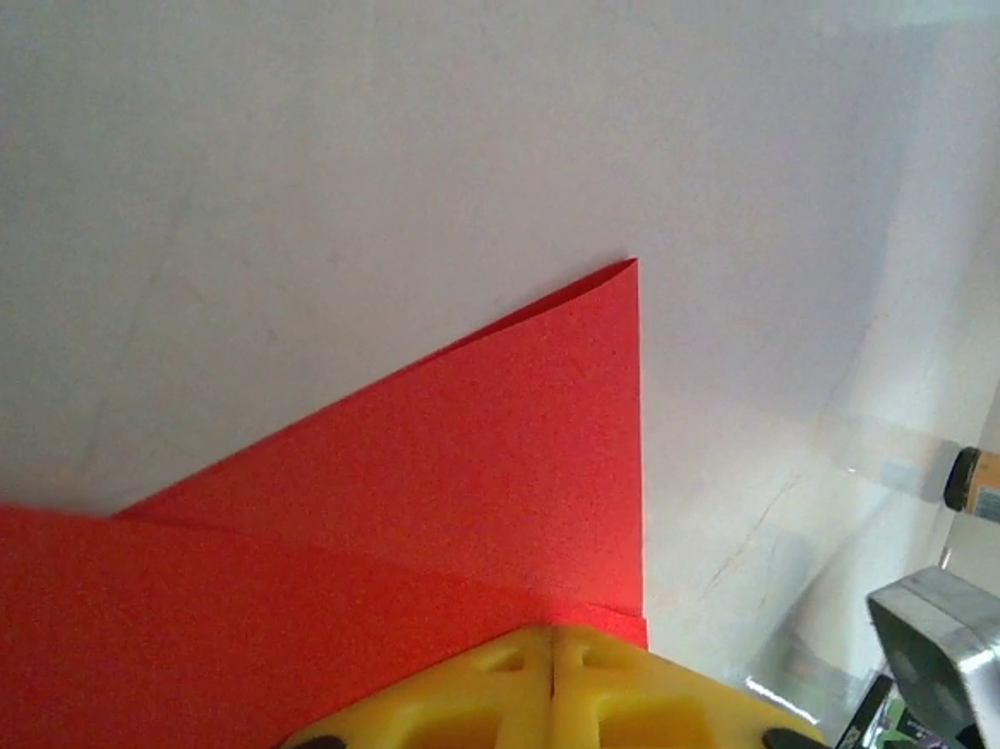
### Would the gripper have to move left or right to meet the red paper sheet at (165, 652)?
Left

